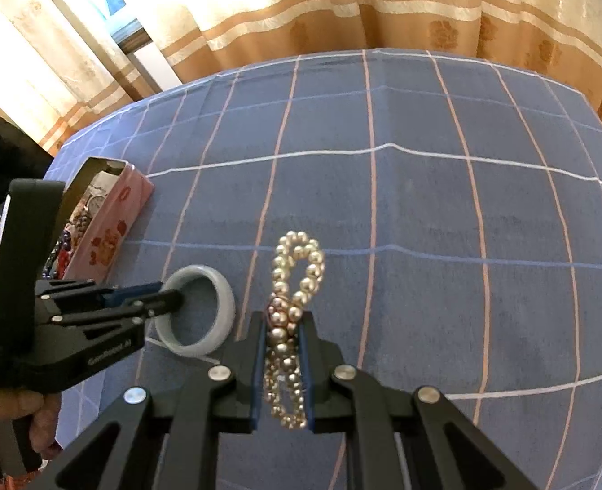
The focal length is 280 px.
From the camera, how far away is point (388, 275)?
0.175 m

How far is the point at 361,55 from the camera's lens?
0.287 meters

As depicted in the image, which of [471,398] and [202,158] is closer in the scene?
[471,398]

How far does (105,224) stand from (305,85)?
0.276 m

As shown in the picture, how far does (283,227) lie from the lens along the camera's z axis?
21.3 cm

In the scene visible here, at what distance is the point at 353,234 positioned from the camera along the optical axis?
0.194 meters

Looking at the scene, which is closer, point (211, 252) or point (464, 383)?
point (464, 383)

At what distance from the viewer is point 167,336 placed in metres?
0.191

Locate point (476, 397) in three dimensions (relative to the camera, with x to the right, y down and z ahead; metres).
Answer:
(0.113, 0.093, 0.127)

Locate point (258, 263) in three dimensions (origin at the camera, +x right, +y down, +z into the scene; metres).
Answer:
(-0.032, 0.014, 0.206)

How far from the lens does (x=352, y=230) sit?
19.6cm

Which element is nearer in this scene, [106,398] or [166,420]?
[166,420]

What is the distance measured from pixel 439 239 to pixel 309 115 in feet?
0.581

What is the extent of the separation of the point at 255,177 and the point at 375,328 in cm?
16.6

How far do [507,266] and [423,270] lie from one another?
67mm

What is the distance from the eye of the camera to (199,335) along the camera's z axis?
19.3 centimetres

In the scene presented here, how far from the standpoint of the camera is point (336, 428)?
2.58 inches
